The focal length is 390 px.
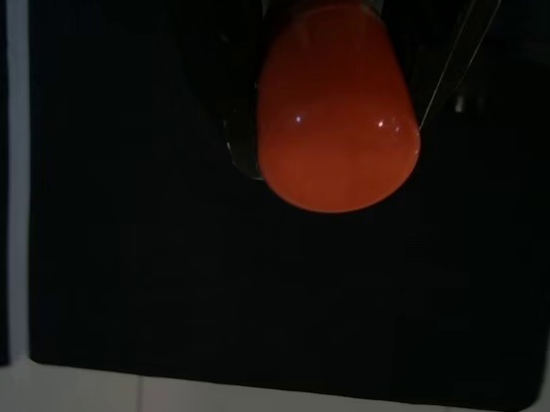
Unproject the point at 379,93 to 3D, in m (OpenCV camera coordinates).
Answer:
(0.017, -0.018, 0.063)

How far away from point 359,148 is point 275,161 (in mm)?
14

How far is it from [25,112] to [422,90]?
26.64 inches

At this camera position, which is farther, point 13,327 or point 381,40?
point 13,327

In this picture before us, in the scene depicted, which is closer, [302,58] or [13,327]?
[302,58]

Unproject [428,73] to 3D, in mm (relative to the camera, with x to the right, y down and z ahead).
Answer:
(28, -24, 72)

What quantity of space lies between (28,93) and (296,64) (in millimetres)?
664

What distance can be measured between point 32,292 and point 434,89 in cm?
77.3

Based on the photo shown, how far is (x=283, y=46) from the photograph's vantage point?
70mm

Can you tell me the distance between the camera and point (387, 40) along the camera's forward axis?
0.071 meters

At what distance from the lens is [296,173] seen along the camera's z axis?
0.066 meters

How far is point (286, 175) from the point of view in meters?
0.067

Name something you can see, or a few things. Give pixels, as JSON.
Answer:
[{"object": "black mat", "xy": [259, 298]}]

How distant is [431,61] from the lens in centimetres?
7.1

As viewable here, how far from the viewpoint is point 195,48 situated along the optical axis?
6.5cm

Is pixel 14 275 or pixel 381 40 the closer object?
pixel 381 40

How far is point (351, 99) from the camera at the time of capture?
2.45 inches

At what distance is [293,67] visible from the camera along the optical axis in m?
0.067
